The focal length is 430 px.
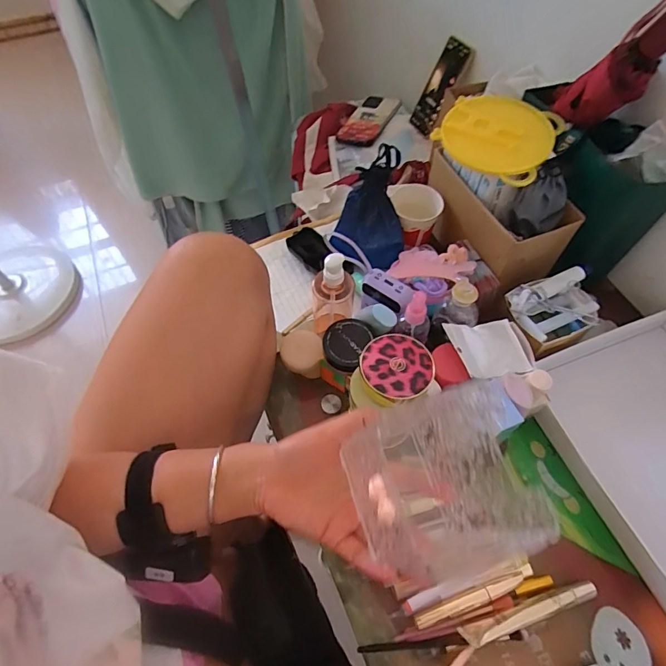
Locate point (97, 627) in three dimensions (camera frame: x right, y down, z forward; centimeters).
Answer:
(-15.7, 19.7, 28.6)

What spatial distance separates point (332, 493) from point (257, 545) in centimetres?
44.1

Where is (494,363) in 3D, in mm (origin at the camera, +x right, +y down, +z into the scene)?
(179, 34, 475)

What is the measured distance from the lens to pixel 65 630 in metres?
0.273

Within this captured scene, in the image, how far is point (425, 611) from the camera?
404 millimetres

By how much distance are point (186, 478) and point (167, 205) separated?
3.116 ft

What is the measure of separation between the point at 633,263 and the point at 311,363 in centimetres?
45.5

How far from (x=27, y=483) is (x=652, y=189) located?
2.070 feet

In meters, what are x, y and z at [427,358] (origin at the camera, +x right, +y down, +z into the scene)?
(0.097, 0.026, 0.436)

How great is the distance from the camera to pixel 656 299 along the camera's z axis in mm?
571

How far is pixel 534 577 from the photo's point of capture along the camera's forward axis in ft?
1.410

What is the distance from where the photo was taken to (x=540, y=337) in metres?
0.504

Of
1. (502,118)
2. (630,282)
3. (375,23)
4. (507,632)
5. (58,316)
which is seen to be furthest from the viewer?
(58,316)

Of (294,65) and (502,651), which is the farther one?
(294,65)

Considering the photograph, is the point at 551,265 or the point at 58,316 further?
the point at 58,316

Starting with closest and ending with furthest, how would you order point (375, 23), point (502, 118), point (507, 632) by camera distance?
1. point (507, 632)
2. point (502, 118)
3. point (375, 23)

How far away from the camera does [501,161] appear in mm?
500

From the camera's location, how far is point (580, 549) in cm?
44.8

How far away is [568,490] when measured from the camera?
48.6 centimetres

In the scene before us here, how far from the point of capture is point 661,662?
40.3 centimetres

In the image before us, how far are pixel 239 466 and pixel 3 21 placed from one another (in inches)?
94.73

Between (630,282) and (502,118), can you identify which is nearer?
(502,118)

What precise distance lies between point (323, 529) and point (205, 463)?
110 mm
